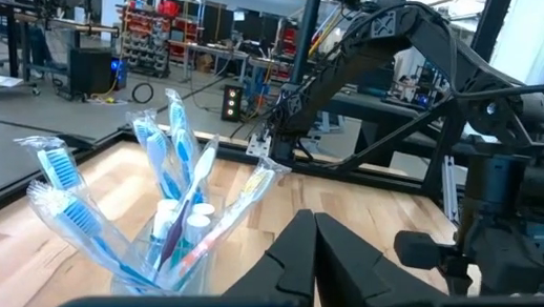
**Question:** Quick check: how far is the point at 234,301 from the point at 38,258?
A. 850 millimetres
B. 443 millimetres
**Answer:** B. 443 millimetres

**Question:** In this photo, does the point at 493,178 lie less than 600 millimetres from the point the shot was taken from?
A. Yes
B. No
**Answer:** A. Yes

**Question:** Quick one: the point at 30,232 or the point at 375,208, which is farther out from the camera?
A. the point at 30,232
B. the point at 375,208
**Answer:** B. the point at 375,208

**Question:** From this vantage point, how far off is the point at 234,301?
A. 91 millimetres
B. 147 millimetres
C. 35 millimetres
D. 56 millimetres
**Answer:** C. 35 millimetres

**Question:** At what distance from the camera does the point at 327,167 appear?
A. 1112 millimetres
B. 768 millimetres
C. 1609 millimetres
**Answer:** B. 768 millimetres

**Question:** The point at 229,200: less than 300 millimetres from camera?
A. Yes
B. No
**Answer:** B. No

**Question:** Quick one: depth of the point at 38,258?
A. 204 millimetres
B. 707 millimetres
C. 380 millimetres
**Answer:** C. 380 millimetres

